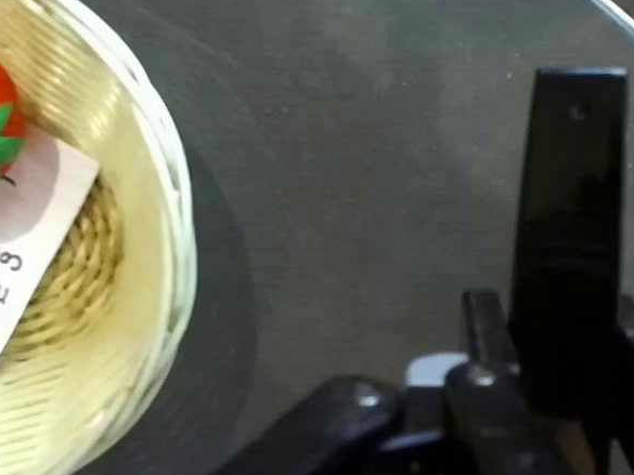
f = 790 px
What's the distance from my viewpoint to the weaved basket at (180, 221)?
Roughly 20.5 cm.
Which is further off, the point at (434, 39) or the point at (486, 318)?
The point at (434, 39).
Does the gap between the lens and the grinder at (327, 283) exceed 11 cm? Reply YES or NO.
Not in this picture.
